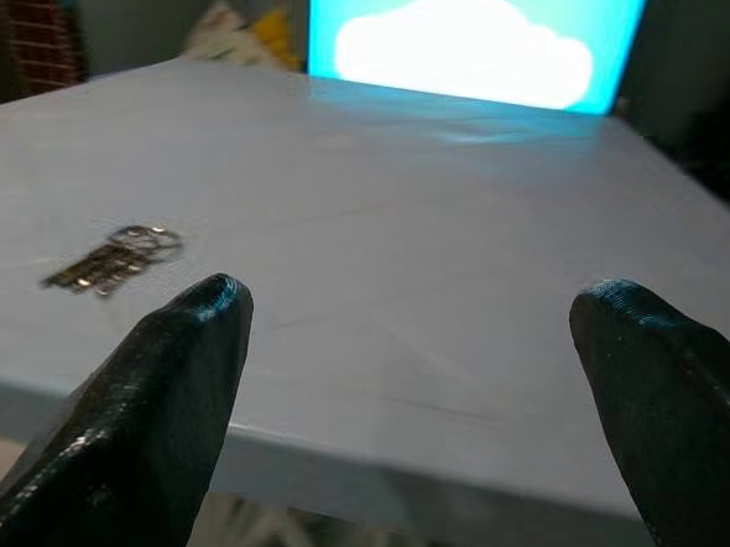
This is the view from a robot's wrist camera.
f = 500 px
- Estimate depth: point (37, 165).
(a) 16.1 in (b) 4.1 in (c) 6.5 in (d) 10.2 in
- (a) 16.1 in
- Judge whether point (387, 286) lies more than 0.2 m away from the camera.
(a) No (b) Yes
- (b) Yes
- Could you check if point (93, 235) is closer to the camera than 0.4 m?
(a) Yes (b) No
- (a) Yes
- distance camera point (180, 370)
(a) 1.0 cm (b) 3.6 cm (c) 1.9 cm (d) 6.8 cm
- (d) 6.8 cm
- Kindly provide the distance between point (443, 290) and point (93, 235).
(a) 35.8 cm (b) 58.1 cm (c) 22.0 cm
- (c) 22.0 cm
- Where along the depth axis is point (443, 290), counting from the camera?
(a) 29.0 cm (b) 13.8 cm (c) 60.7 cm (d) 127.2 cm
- (a) 29.0 cm
